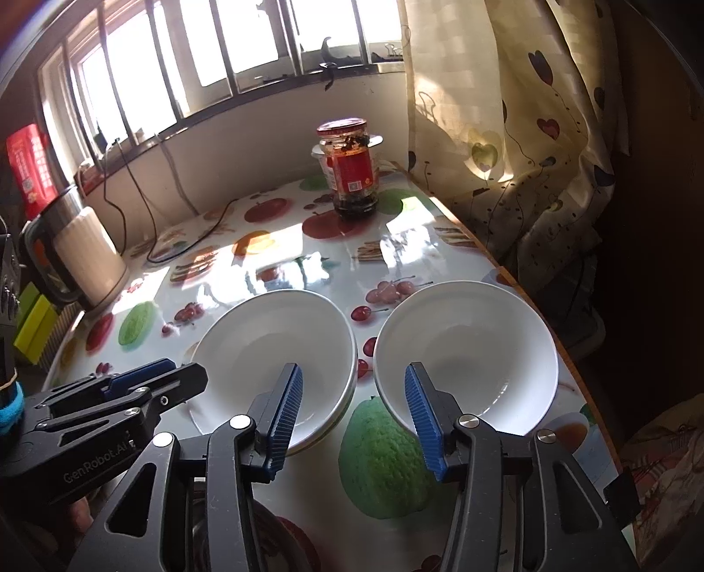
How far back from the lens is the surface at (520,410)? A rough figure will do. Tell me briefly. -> 12 cm or so.
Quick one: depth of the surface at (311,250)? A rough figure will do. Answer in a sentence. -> The surface at (311,250) sits about 33 cm away.
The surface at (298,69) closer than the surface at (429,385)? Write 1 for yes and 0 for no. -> 0
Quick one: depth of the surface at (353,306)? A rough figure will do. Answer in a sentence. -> I'd estimate 26 cm.
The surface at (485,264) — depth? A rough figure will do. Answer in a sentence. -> Its depth is about 26 cm.
